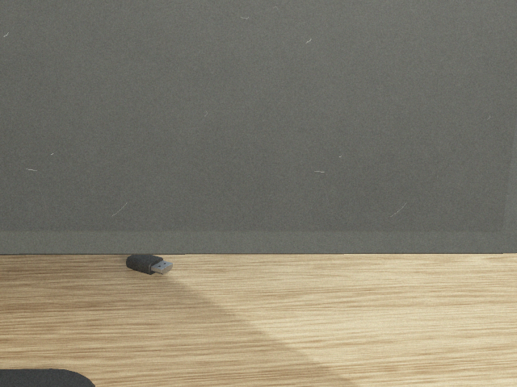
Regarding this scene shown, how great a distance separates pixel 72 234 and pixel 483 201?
0.181 metres

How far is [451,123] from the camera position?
42.4cm

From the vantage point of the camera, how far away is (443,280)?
27.59 inches

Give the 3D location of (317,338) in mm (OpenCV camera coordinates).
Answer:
(37, 90, 609)

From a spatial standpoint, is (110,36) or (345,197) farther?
(345,197)

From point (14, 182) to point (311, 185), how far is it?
0.414 feet

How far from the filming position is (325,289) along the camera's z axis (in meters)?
0.679

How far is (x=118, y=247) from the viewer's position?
16.86 inches

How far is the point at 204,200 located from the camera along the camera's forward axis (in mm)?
425

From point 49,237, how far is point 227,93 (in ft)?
0.324

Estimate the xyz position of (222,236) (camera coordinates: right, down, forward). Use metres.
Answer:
(-0.016, 0.019, 0.432)

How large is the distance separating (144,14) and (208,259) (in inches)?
13.63

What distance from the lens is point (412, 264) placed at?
2.379 ft

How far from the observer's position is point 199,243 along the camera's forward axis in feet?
1.416

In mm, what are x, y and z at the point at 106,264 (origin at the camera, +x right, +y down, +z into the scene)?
(-109, 51, 705)

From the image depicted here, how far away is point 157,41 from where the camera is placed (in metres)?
0.400

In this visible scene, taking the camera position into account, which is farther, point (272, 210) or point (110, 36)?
point (272, 210)

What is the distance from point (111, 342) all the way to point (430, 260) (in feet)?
0.857

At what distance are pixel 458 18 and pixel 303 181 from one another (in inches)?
3.71

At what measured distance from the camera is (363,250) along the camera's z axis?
44.0cm

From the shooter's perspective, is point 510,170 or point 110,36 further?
point 510,170
